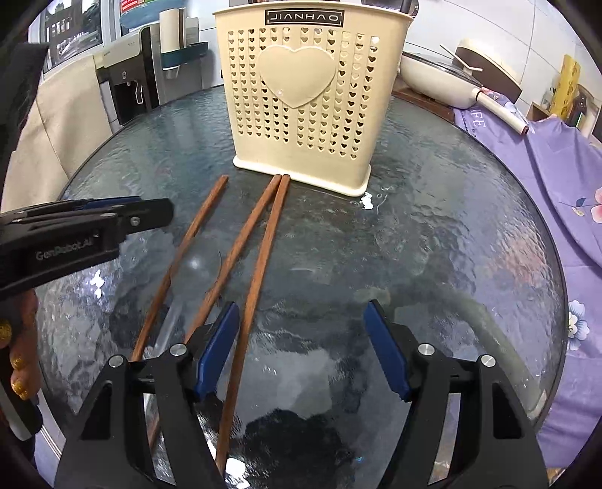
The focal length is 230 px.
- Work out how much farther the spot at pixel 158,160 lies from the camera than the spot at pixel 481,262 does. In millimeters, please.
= 68
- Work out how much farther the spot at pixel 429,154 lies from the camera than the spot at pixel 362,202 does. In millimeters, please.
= 77
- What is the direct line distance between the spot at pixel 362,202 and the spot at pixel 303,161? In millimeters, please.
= 63
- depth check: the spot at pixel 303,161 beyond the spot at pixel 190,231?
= yes
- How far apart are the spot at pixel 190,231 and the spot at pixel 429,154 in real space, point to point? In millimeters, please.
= 309
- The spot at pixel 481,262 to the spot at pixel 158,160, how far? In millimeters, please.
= 364
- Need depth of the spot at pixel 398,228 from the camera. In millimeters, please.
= 180
